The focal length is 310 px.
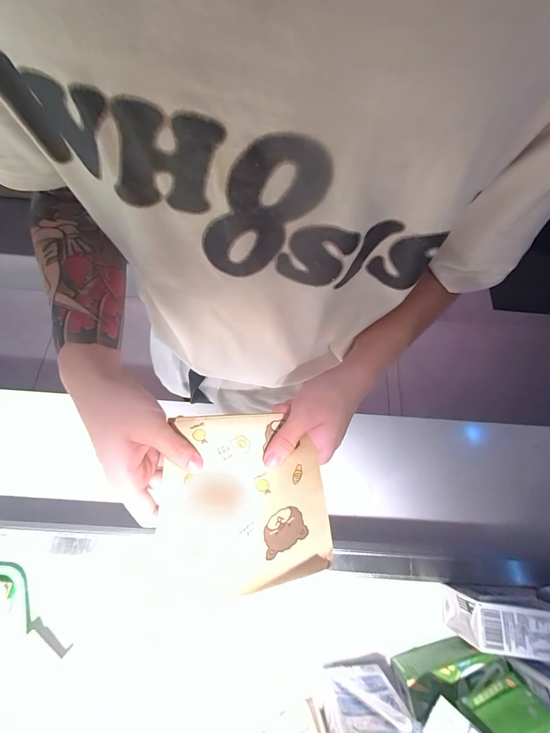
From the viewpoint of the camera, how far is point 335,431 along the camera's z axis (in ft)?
0.90

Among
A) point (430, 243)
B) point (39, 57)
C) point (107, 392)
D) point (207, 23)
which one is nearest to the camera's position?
point (207, 23)

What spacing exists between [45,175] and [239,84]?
20.0 centimetres

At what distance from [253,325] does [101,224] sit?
0.16 metres

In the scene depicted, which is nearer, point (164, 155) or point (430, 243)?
point (164, 155)

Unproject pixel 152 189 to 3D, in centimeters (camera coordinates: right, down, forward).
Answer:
(-7.6, -11.0, 19.4)

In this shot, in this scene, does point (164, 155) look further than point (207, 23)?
Yes

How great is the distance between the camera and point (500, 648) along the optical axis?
0.976 feet

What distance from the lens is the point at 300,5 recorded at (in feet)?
0.39

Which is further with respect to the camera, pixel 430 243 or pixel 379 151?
pixel 430 243

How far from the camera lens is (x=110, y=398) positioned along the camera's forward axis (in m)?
0.24

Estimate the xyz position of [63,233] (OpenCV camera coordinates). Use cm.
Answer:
(-19.5, -12.2, 28.7)

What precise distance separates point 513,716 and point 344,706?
0.466 ft

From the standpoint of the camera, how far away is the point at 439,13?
0.391 feet

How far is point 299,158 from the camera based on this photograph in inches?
6.62

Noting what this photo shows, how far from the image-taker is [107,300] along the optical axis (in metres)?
0.29

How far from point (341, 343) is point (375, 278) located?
0.09 meters

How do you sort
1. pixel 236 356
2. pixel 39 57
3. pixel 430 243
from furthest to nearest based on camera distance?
pixel 236 356
pixel 430 243
pixel 39 57

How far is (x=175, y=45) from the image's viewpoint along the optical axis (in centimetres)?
13.4

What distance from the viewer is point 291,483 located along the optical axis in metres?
0.26

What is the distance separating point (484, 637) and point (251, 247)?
415 mm

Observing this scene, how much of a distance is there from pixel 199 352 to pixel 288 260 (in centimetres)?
15.2

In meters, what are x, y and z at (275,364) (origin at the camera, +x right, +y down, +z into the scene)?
(0.000, -0.002, 0.342)
